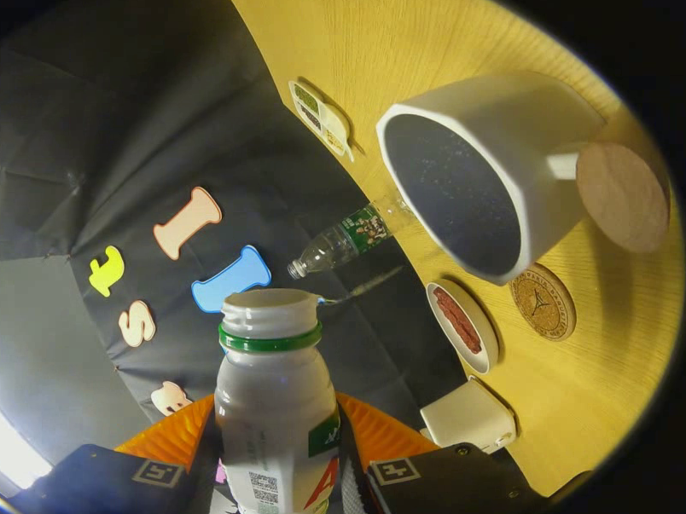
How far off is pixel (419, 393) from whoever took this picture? around 722 mm
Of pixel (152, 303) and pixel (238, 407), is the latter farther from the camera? no
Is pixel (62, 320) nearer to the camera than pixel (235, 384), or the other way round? pixel (235, 384)
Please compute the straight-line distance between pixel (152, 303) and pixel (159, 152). around 644 mm
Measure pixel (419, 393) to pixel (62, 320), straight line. around 1602 mm
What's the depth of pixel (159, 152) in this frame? around 735 mm
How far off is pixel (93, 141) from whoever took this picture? around 498 mm
